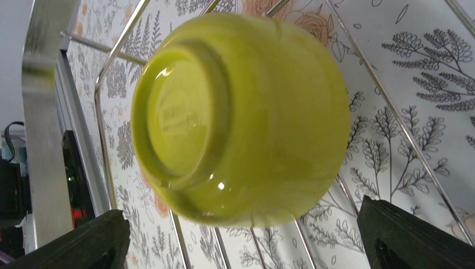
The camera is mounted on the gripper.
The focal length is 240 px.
finger alignment to the yellow-green bowl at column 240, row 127 ... 0.001 m to the left; 0.040 m up
